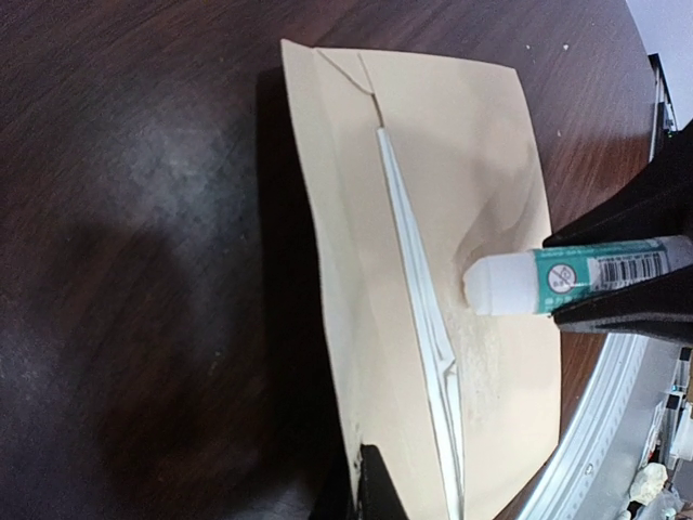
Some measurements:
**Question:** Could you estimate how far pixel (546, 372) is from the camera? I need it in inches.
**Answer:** Estimated at 6.7 inches.

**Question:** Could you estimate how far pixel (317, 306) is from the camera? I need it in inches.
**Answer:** Estimated at 3.8 inches.

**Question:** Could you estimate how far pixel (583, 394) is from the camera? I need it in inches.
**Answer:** Estimated at 8.2 inches.

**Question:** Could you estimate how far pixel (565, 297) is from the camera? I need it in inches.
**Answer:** Estimated at 4.1 inches.

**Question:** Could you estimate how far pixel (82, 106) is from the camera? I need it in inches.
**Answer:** Estimated at 2.4 inches.

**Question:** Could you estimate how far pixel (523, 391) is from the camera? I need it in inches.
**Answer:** Estimated at 6.2 inches.

